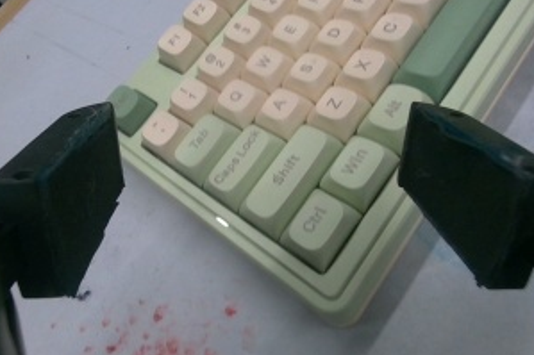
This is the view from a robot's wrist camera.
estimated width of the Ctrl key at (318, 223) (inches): 0.6
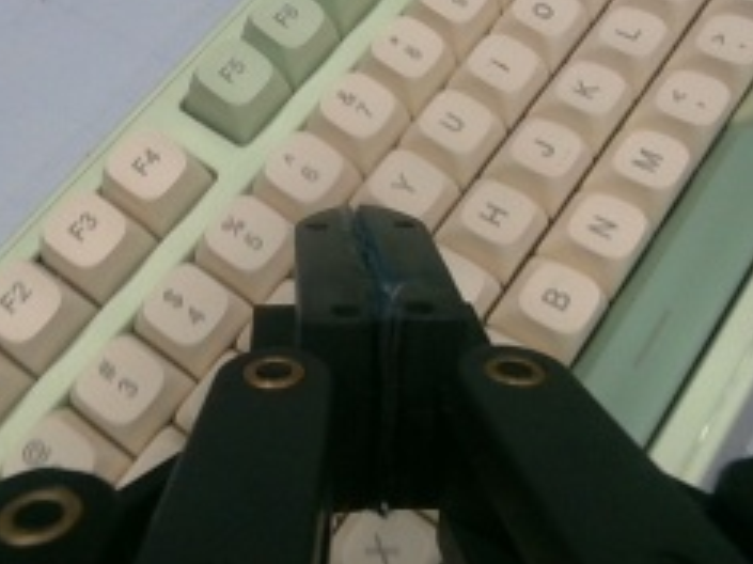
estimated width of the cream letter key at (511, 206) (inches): 0.6
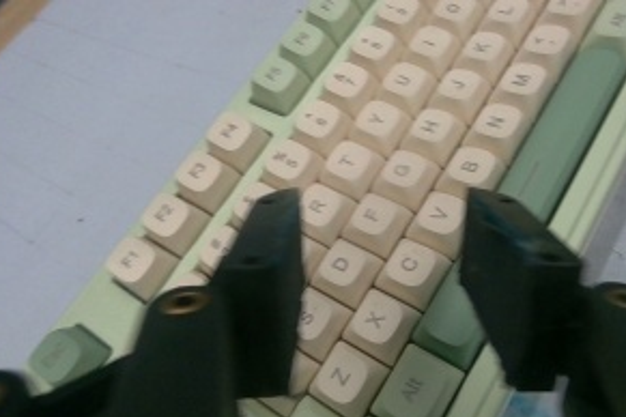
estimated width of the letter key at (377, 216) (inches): 0.7
